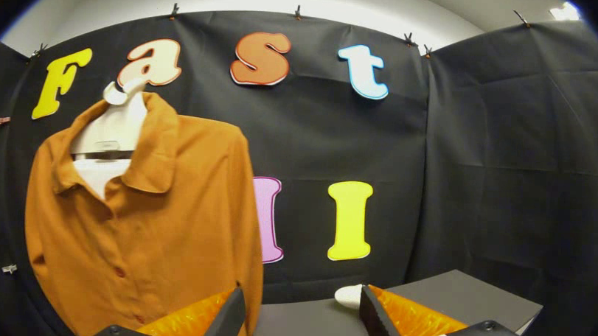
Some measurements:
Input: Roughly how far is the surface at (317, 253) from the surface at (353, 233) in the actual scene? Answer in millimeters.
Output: 159
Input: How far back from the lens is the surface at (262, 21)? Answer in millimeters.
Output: 764
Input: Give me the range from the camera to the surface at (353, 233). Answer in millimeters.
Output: 839
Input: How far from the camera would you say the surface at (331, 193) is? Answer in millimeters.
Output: 821
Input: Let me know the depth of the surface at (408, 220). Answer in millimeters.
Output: 915
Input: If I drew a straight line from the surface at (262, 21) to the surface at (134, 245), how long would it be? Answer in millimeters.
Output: 925
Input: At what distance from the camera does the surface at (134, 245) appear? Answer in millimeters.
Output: 255
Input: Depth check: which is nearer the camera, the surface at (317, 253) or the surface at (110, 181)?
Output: surface at (110, 181)
